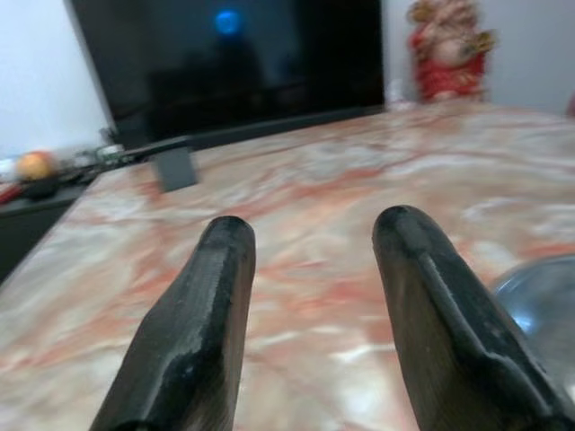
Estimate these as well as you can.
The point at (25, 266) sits 44.8 cm from the camera.
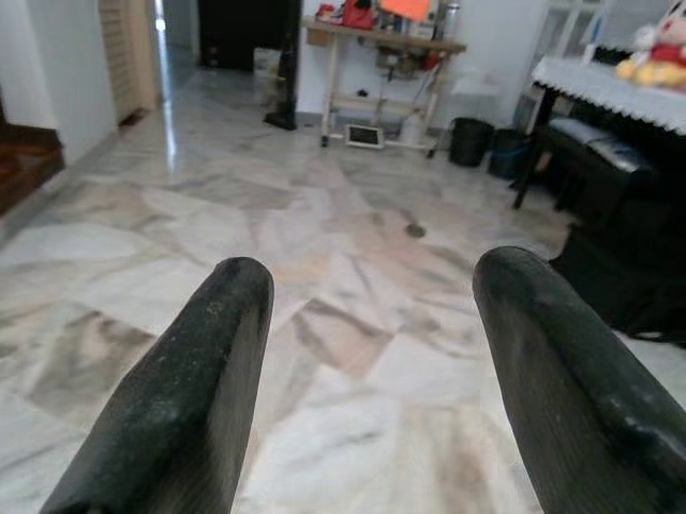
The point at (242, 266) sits 9.6 cm from the camera.
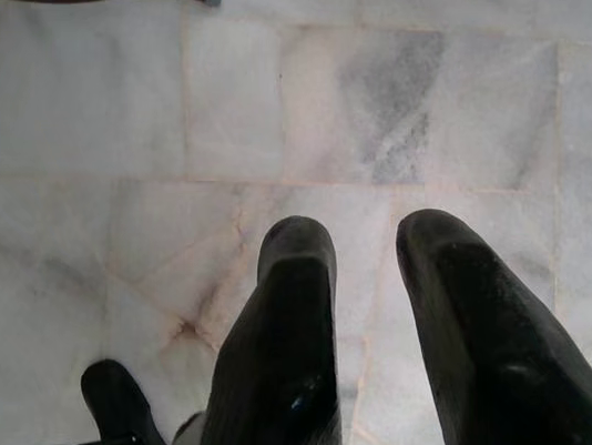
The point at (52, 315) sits 66.9 cm from the camera.
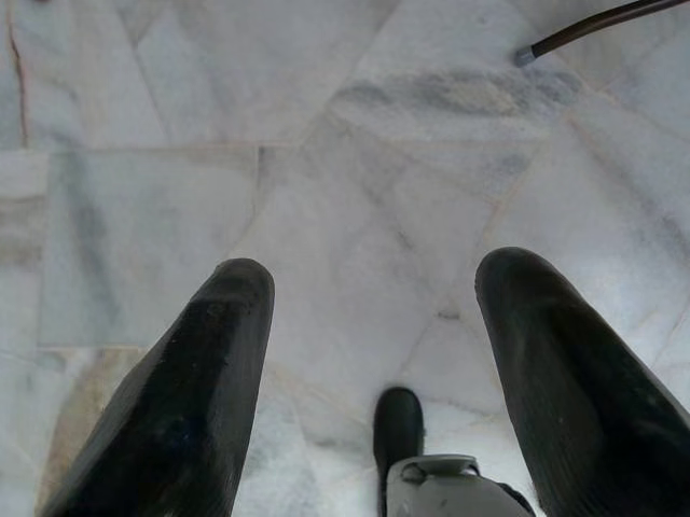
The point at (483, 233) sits 67.5 cm from the camera.
